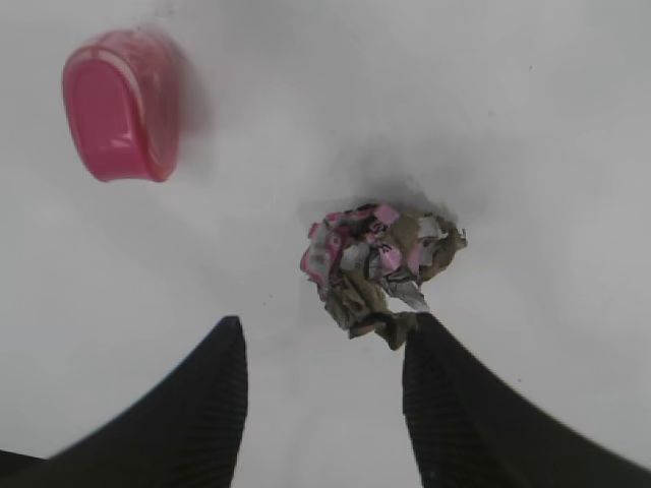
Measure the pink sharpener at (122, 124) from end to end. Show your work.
Physical size ≈ 3.7 cm
Edges: (122, 29), (122, 178)
Apparent size = 178 − 29 = 149 px
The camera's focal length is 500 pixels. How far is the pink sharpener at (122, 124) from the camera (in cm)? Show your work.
Distance = focal length × physical size / apparent size = 500 × 3.7 / 149 = 12.4 cm
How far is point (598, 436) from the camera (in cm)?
20.6
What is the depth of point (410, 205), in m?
0.168
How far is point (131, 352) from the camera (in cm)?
18.8
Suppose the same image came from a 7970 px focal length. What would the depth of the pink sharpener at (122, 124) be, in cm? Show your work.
Distance = focal length × physical size / apparent size = 7970 × 3.7 / 149 = 197.9 cm
